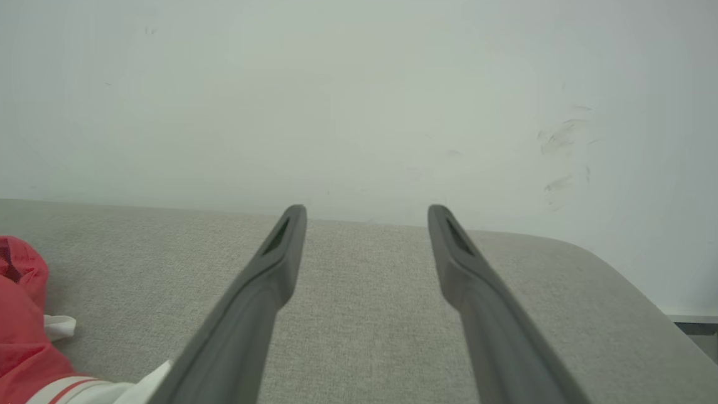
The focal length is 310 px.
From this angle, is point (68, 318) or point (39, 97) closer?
point (68, 318)

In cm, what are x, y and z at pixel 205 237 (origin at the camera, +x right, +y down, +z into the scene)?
(-19.2, 4.5, 38.5)

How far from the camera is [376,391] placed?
0.22m

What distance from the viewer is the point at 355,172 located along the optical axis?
59.9 centimetres

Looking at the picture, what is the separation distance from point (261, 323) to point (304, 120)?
0.53m

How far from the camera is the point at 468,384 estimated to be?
230mm

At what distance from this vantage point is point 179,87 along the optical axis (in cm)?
55.4

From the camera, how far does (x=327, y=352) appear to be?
24.4cm

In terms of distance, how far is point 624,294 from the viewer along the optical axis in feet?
1.12

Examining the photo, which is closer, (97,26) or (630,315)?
(630,315)

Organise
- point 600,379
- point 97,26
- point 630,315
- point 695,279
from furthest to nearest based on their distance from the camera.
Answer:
point 695,279, point 97,26, point 630,315, point 600,379

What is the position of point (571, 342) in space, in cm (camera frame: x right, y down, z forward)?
(19.3, 12.7, 27.1)

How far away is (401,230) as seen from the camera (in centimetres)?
44.7

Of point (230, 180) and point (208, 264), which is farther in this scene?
point (230, 180)

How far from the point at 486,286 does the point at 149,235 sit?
16.90 inches

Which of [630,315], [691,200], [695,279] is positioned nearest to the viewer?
[630,315]

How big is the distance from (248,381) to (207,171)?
0.63m

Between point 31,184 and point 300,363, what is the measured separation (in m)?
0.84

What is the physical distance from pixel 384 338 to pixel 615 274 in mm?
332

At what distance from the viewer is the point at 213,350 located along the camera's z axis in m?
0.06

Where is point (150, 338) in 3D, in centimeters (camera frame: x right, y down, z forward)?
(-16.8, 10.9, 24.4)

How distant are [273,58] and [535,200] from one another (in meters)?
0.56

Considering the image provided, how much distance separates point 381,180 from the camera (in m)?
0.60
